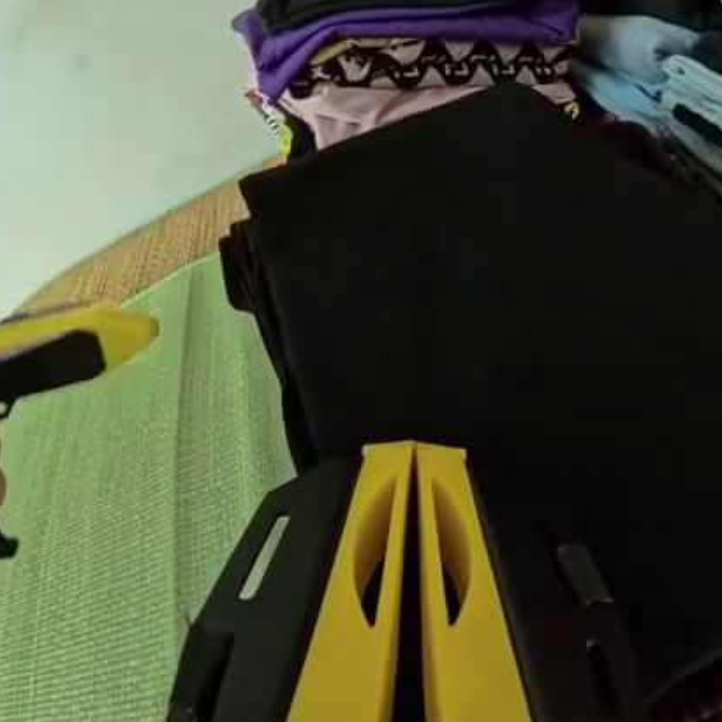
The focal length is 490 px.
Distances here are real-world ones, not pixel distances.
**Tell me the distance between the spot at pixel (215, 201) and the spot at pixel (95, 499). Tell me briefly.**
69.6 cm or so.

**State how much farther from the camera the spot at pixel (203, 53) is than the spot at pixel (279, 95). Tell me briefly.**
Looks like 44.6 cm.

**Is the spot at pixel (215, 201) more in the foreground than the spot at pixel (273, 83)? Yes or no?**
No.

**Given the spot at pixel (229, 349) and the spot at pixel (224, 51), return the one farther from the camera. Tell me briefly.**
It's the spot at pixel (224, 51).

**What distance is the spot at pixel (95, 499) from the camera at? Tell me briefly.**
Somewhere near 57.3 cm.

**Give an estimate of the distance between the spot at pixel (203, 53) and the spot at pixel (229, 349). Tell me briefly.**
approx 71.6 cm

